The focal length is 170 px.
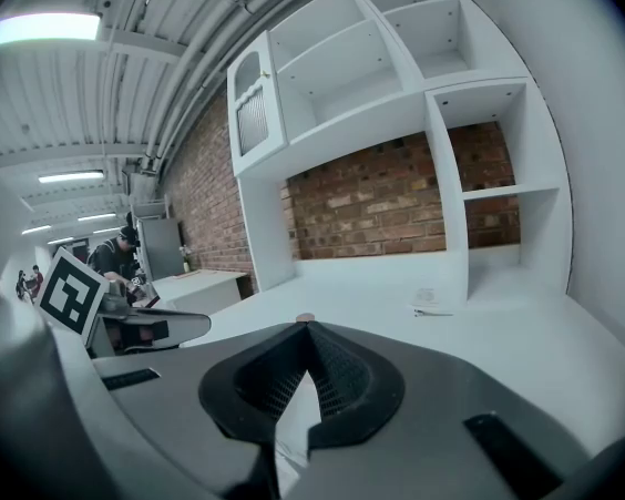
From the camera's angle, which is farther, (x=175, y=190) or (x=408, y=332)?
(x=175, y=190)

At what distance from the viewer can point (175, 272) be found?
1884 mm

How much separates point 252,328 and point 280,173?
2.056 ft

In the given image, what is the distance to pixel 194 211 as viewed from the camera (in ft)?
5.36

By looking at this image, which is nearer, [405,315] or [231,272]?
[405,315]

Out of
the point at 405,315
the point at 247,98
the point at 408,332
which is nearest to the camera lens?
the point at 408,332

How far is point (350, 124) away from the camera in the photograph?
0.39 m

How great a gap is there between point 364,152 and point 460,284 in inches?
23.56

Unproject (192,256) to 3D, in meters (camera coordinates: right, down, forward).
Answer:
(-1.580, 0.109, 1.936)

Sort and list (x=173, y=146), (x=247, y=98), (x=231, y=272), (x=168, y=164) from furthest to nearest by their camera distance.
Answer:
1. (x=168, y=164)
2. (x=173, y=146)
3. (x=231, y=272)
4. (x=247, y=98)

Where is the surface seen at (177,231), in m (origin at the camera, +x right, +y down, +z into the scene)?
(-1.874, -0.233, 1.954)

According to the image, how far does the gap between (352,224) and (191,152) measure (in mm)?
2046

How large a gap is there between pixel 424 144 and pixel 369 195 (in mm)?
301

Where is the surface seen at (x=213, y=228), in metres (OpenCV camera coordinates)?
(-0.939, -0.188, 1.440)

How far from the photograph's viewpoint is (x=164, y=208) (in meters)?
2.31

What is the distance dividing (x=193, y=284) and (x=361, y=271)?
1.21 m

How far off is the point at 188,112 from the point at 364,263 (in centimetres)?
227.8

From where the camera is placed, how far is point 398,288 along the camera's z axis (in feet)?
1.62

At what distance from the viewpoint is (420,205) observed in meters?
0.56

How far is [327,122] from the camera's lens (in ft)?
1.26

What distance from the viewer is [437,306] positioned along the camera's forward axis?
1.133 feet

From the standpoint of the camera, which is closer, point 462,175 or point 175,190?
point 462,175

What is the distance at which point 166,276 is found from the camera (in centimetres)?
178.6
